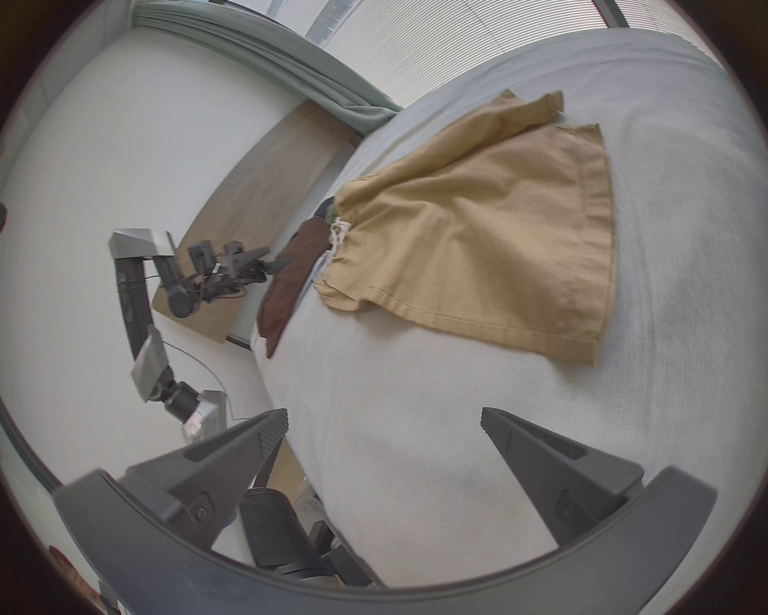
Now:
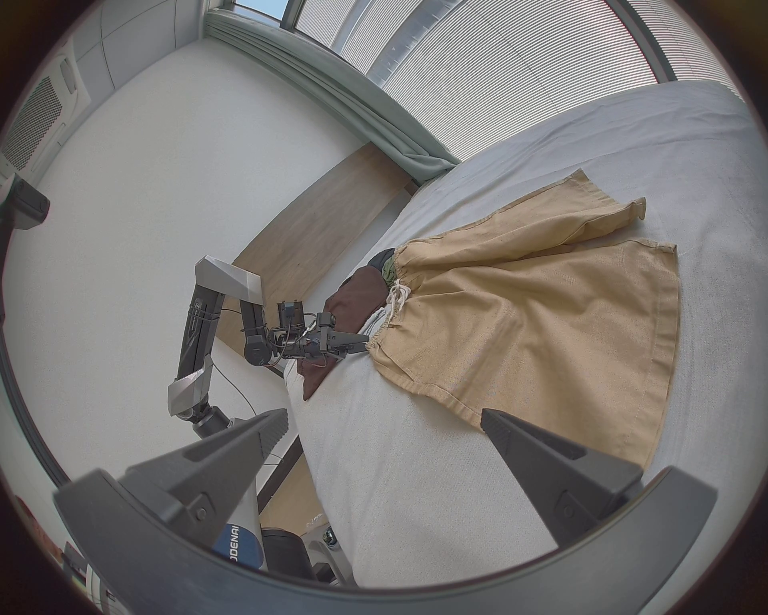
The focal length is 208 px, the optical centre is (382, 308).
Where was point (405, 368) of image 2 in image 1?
[348, 293]
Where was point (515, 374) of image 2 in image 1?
[445, 263]
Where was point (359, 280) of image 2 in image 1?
[306, 232]
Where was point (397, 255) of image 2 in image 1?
[336, 197]
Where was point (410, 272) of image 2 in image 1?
[348, 209]
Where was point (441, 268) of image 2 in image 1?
[373, 194]
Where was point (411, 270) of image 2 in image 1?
[349, 206]
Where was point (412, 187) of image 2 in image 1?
[355, 140]
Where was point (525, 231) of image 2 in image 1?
[443, 136]
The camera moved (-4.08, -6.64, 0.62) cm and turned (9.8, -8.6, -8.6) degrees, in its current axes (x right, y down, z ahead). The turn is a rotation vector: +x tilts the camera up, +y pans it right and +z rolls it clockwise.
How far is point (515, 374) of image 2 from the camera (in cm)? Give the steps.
Match in image 1: (445, 263)
Lens distortion: too large to triangulate
Estimated depth ≈ 18.6 cm
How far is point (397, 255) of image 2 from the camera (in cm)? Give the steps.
Match in image 1: (336, 197)
Lens distortion: too large to triangulate
Estimated depth ≈ 52.1 cm
